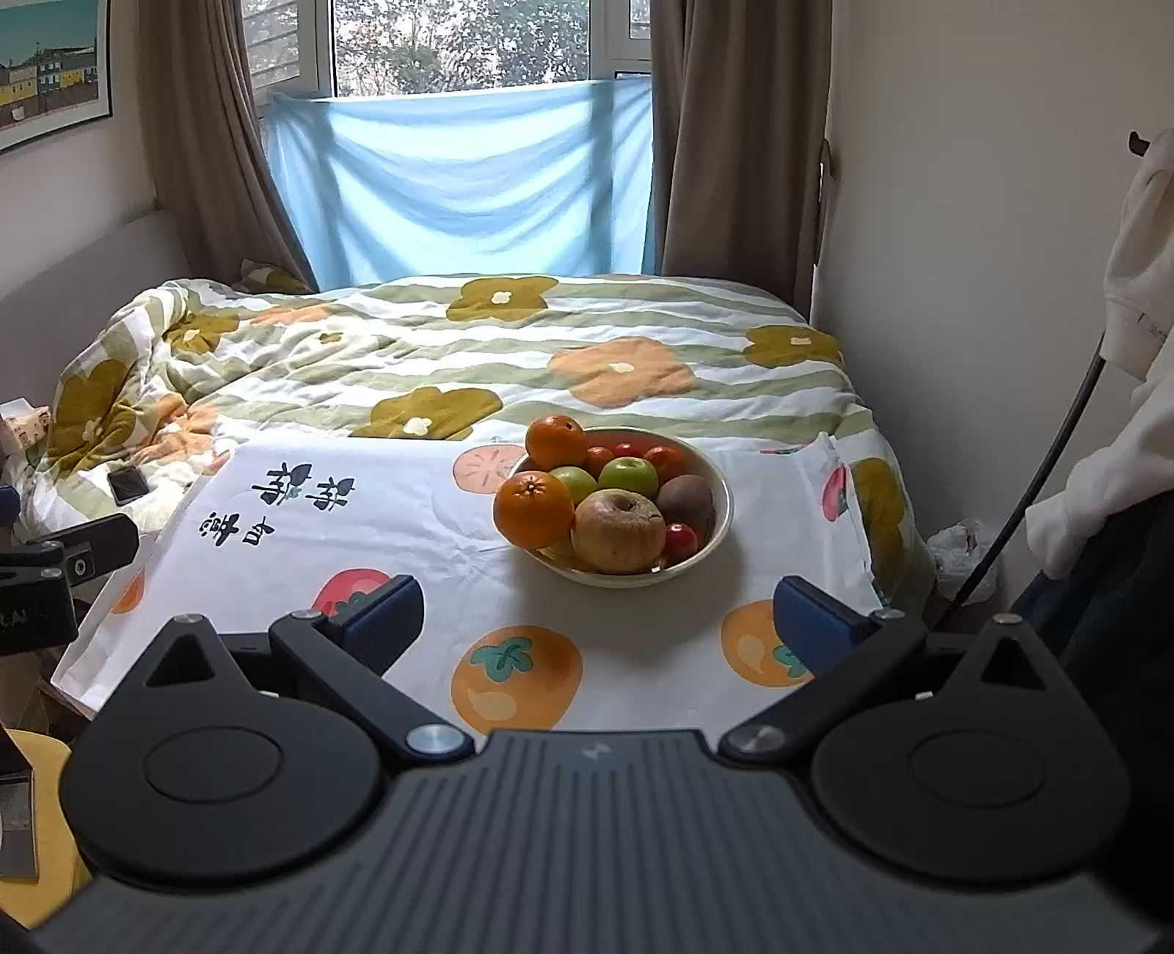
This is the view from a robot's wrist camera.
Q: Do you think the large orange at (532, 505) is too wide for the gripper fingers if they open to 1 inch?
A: yep
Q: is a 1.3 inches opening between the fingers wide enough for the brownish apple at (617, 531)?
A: nope
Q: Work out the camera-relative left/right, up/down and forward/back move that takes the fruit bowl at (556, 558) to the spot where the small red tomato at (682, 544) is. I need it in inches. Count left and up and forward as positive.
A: [-4.0, 0.5, -0.5]
